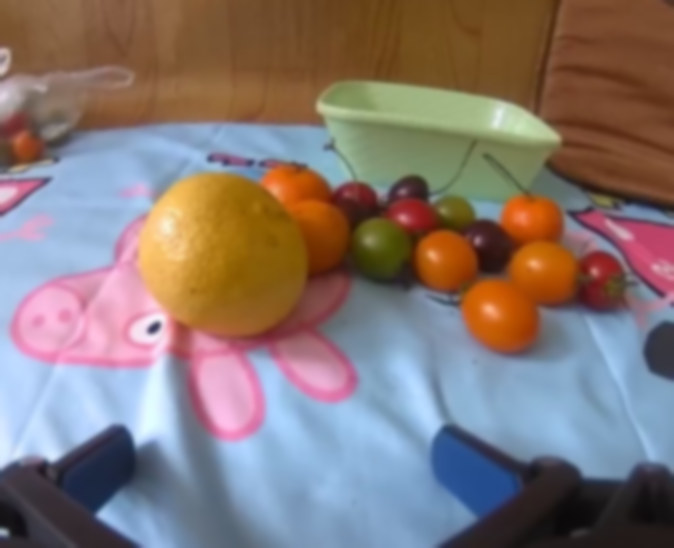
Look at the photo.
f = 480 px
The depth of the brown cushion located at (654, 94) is 44.7cm.
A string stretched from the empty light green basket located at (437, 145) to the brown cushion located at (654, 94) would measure 37.4cm.
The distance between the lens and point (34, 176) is 33.9cm.
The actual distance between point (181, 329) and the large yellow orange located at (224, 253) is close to 4.9cm.
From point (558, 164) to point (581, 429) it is 34.4cm.
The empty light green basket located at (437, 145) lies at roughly 30.2cm from the camera.
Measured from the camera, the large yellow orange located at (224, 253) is 15.7cm away.
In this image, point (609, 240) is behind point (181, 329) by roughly 9.8cm.
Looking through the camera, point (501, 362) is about 18.5cm away.
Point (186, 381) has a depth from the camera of 16.3cm.
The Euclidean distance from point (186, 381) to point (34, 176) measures 29.5cm.
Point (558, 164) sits 42.9cm from the camera.
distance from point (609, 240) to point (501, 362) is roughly 16.5cm
